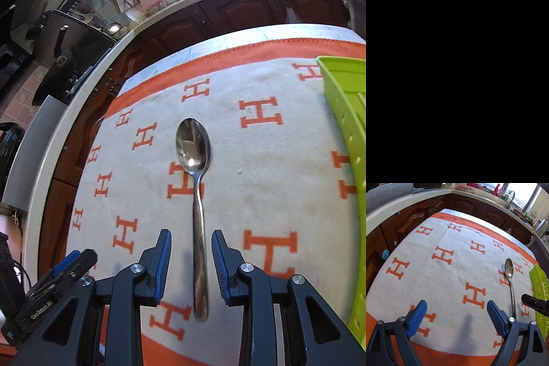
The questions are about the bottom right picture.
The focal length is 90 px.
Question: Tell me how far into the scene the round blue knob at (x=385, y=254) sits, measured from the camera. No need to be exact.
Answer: The distance between the camera and the round blue knob at (x=385, y=254) comes out to 23 centimeters.

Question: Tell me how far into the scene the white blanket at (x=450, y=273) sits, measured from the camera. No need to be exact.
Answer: The distance between the camera and the white blanket at (x=450, y=273) comes out to 18 centimeters.

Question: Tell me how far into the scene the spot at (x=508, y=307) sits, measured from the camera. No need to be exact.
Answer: The distance between the camera and the spot at (x=508, y=307) comes out to 17 centimeters.

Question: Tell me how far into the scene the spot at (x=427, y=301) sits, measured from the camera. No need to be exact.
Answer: The distance between the camera and the spot at (x=427, y=301) comes out to 14 centimeters.

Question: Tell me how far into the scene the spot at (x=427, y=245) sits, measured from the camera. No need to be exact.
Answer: The distance between the camera and the spot at (x=427, y=245) comes out to 20 centimeters.

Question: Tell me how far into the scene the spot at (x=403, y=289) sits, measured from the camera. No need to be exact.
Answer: The distance between the camera and the spot at (x=403, y=289) comes out to 14 centimeters.

